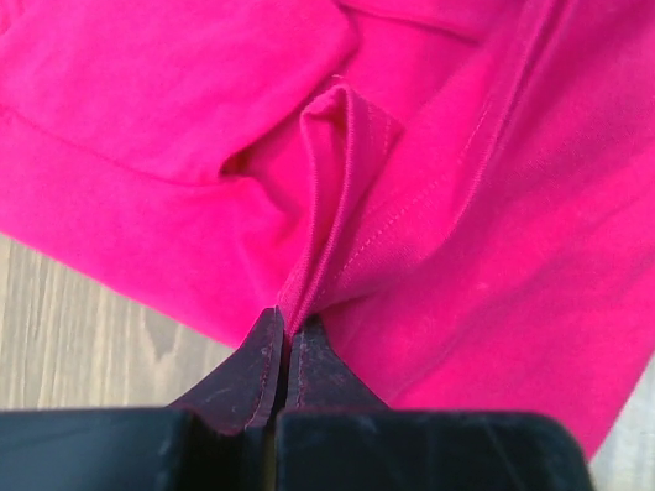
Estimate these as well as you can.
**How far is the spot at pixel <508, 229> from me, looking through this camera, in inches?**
It's about 6.7 in away.

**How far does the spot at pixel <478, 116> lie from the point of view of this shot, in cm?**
I'd estimate 14.7 cm.

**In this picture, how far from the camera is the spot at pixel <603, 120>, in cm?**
I'd estimate 16.8 cm.

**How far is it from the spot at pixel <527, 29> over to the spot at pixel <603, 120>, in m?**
Roughly 0.045 m in a straight line.

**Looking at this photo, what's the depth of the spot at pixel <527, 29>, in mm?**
It's about 150 mm away.

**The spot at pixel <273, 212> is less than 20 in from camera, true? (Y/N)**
Y

